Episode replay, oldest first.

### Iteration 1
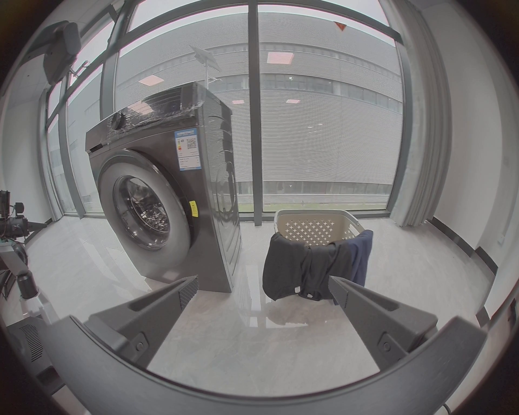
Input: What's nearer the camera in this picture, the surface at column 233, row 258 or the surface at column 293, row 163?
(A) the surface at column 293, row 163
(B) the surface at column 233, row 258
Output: (B) the surface at column 233, row 258
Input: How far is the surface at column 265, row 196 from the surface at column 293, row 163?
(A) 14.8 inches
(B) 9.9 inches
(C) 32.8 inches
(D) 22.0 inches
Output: (A) 14.8 inches
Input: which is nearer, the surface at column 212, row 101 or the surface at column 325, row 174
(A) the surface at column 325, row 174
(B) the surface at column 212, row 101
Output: (B) the surface at column 212, row 101

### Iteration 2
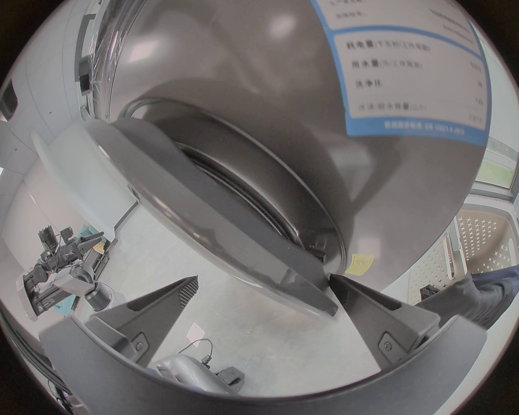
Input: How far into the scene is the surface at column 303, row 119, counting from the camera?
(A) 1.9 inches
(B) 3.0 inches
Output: (A) 1.9 inches
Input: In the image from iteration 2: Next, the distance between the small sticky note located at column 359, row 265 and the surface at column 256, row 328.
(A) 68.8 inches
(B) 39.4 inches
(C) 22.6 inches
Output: (C) 22.6 inches

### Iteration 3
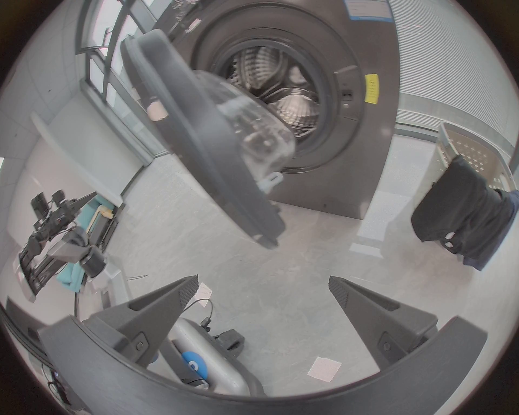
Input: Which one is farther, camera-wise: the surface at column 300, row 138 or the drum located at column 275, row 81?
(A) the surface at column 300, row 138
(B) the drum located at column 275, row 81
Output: (B) the drum located at column 275, row 81
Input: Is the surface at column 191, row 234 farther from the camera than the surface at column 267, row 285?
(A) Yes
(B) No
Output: (A) Yes
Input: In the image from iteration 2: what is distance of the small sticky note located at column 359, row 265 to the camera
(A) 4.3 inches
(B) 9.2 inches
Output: (A) 4.3 inches

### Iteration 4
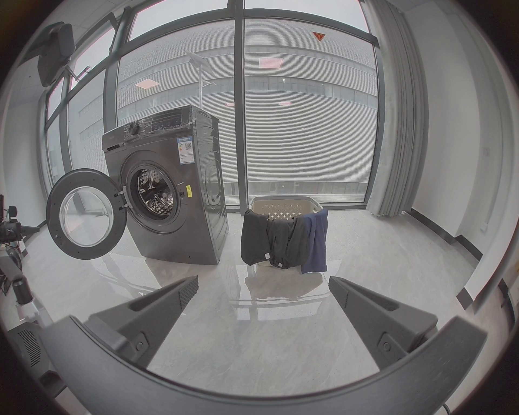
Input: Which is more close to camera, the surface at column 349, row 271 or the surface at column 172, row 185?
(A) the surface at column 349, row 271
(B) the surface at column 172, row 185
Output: (B) the surface at column 172, row 185
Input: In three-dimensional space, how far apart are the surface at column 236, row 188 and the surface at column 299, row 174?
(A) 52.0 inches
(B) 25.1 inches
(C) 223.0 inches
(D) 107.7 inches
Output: (B) 25.1 inches
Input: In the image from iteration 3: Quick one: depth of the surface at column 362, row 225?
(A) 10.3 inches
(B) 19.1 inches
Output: (B) 19.1 inches
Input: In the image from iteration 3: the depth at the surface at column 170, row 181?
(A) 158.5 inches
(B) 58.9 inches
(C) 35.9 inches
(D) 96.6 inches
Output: (B) 58.9 inches
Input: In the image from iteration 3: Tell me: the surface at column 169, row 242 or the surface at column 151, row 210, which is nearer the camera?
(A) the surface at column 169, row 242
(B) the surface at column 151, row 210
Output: (A) the surface at column 169, row 242
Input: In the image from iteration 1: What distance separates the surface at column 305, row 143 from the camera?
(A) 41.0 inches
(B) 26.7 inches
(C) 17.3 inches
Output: (A) 41.0 inches
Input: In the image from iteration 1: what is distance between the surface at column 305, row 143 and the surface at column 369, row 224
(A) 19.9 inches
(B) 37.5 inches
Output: (B) 37.5 inches
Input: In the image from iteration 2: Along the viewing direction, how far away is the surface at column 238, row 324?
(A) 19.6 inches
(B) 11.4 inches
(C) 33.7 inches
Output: (A) 19.6 inches
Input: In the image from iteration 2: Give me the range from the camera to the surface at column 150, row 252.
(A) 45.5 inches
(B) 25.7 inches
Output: (A) 45.5 inches
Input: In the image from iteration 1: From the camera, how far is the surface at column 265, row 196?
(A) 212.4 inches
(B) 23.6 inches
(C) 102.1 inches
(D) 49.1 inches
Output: (D) 49.1 inches
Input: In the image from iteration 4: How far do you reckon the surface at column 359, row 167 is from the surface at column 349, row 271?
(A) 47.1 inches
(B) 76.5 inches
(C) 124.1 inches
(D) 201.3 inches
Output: (A) 47.1 inches
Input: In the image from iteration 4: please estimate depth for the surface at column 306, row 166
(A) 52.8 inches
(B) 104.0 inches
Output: (A) 52.8 inches
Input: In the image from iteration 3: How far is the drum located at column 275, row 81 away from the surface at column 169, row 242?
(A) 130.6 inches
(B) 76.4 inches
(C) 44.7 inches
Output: (C) 44.7 inches
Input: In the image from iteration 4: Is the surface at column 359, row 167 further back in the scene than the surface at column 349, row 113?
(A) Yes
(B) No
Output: (A) Yes
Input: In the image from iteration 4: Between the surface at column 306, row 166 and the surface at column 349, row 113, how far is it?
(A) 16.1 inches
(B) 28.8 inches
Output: (B) 28.8 inches
